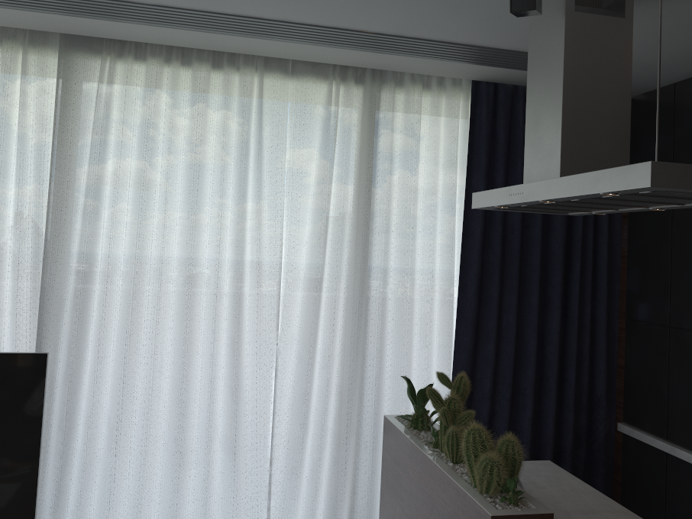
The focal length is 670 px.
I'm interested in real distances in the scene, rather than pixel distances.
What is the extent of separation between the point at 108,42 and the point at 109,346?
1.46m

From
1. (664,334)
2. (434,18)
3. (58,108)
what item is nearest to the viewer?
(434,18)

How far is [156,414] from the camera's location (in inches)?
130

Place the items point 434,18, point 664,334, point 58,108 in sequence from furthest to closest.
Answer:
point 664,334, point 58,108, point 434,18

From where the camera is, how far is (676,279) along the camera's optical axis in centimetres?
330

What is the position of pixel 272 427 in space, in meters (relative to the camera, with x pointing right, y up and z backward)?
(-0.36, -0.82, -3.40)

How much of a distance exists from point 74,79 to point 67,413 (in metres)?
1.55

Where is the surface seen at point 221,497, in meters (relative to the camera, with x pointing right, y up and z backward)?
(-0.60, -1.15, -3.39)

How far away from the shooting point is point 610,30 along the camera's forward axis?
2.13m

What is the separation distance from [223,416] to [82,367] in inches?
27.7

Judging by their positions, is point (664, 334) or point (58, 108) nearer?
point (58, 108)

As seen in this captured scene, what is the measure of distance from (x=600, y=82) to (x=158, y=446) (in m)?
2.56

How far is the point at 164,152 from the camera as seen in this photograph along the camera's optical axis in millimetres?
3277

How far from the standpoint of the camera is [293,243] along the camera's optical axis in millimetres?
3401

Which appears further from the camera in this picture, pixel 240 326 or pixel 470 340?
pixel 470 340

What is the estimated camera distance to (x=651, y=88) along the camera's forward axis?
348 cm

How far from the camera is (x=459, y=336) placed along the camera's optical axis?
3.55m

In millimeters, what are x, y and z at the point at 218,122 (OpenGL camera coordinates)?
(-636, 685, -3347)

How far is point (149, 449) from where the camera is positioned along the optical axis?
3281 millimetres

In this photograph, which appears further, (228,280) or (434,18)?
(228,280)

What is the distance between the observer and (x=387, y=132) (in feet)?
11.5

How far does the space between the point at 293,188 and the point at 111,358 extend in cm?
119

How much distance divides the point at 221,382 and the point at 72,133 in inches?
54.8
